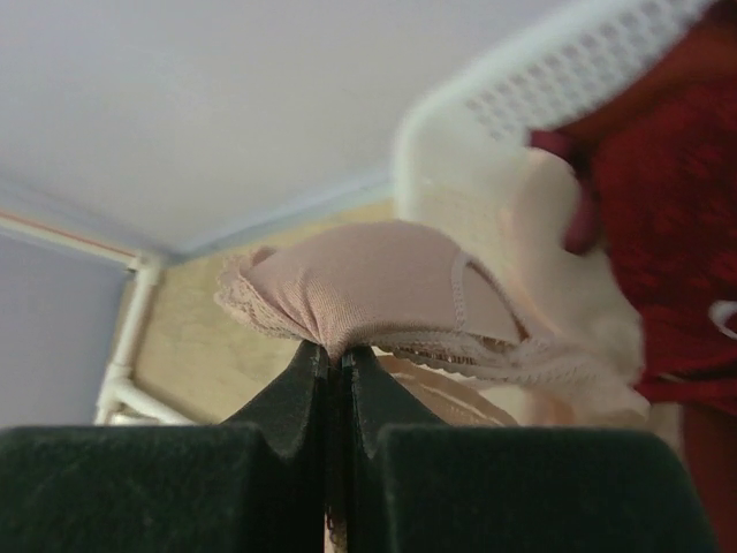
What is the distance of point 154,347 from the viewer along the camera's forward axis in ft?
2.321

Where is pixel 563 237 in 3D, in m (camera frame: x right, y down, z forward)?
(0.118, -0.023, 0.309)

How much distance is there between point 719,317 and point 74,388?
34.67 inches

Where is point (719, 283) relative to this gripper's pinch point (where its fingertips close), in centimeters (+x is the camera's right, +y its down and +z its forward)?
(17.2, -1.4, 9.0)

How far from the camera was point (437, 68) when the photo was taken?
37.1cm

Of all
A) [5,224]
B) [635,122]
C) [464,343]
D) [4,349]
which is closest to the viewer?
[464,343]

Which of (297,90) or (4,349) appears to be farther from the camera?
(4,349)

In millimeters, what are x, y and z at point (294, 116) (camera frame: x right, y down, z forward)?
(-66, -140, 437)

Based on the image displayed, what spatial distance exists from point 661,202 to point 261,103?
0.314 metres

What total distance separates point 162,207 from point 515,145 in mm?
464

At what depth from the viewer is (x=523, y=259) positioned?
0.316 m

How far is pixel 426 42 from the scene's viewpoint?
0.349 meters

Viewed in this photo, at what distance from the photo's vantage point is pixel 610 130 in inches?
10.36

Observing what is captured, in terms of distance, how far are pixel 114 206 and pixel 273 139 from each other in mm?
301

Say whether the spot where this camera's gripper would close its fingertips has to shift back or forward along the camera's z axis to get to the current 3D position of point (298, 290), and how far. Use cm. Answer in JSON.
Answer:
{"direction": "back", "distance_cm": 1.9}

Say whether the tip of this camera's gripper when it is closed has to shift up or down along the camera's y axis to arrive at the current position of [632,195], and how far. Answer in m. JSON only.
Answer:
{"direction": "up", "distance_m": 0.056}

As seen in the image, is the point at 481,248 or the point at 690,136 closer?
the point at 690,136

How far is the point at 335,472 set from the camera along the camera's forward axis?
9.5 centimetres

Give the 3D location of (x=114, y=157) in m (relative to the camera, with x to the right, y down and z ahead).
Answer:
(-0.275, -0.129, 0.527)

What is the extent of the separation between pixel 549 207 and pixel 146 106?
1.164ft

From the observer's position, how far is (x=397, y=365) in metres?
0.134

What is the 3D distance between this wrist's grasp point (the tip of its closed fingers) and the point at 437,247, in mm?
40

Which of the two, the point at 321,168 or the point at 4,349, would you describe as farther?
the point at 4,349

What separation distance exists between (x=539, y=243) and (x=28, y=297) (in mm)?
803

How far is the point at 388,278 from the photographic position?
0.135 meters

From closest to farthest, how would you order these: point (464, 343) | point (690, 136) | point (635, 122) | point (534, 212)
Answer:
point (464, 343), point (690, 136), point (635, 122), point (534, 212)

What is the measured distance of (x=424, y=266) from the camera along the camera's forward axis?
0.468 feet
